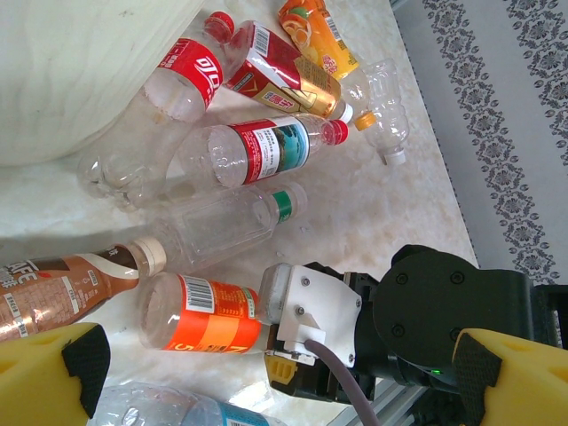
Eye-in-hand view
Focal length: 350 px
The estimated depth of the spot at (34, 98) from the camera is 18 cm.
The spot at (374, 126) is at a depth of 54 cm.
The brown bottle at pixel (62, 288) is at a depth of 22 cm.
The additional distance from the camera to the spot at (335, 64), beyond the spot at (526, 293), is 32 cm.
As far as I can tell, the spot at (335, 40) is 47 cm from the camera.
Checking the spot at (317, 302) against the spot at (240, 401), the farther from the camera turns out to be the spot at (240, 401).
Between the spot at (526, 293) and the brown bottle at pixel (62, 288), the distance is 25 cm.
Going straight from the spot at (335, 40) to the spot at (335, 64) covers 3 cm.
